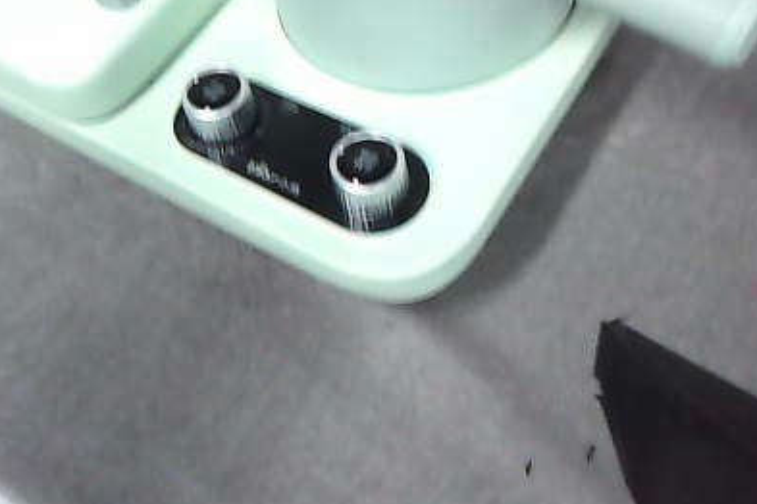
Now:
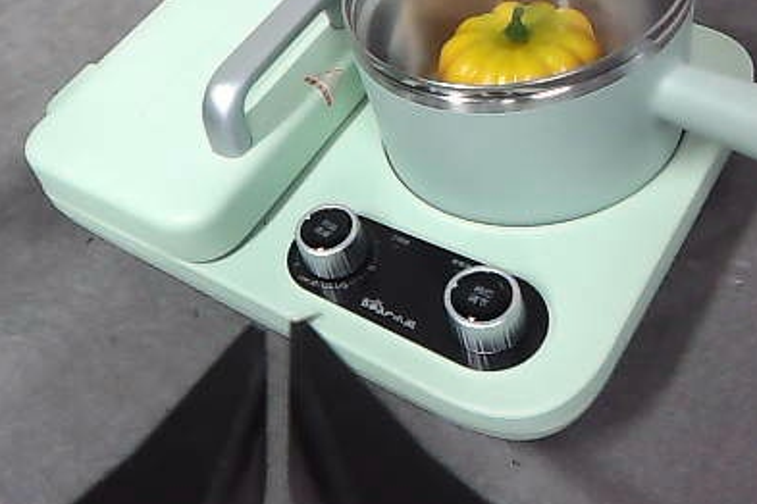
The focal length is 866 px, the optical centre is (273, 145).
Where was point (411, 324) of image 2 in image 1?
[295, 188]
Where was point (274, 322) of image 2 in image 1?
[157, 185]
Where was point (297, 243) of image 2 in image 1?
[184, 106]
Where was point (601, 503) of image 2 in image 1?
[467, 360]
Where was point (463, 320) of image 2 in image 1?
[347, 186]
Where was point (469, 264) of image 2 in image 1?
[356, 130]
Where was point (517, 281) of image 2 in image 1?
[402, 149]
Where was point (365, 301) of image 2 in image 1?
[250, 164]
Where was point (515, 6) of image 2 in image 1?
out of view
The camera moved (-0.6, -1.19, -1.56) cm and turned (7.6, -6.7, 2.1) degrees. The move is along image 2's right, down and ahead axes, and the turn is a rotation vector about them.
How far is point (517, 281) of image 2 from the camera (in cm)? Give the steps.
Same point in image 1: (402, 149)
Lens distortion: small
With the camera's turn undone = (402, 149) rotated by (-7.6, 6.7, -2.1) degrees = (512, 259)
Parallax in y = 259 - 281 = -22 px
Pixels from centre = 259 - 145 = 114 px
Depth = (focal length * move down - pixels from centre * move ahead) / parallax = (866 * (-1.19) - 114 * (-1.56)) / (-22) = (-1030.54 - (-177.84)) / (-22) = -852.7 / (-22) = 38.8 cm
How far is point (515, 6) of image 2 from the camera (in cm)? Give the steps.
Same point in image 1: out of view, so can't triangulate
Estimated depth ≈ 44.1 cm
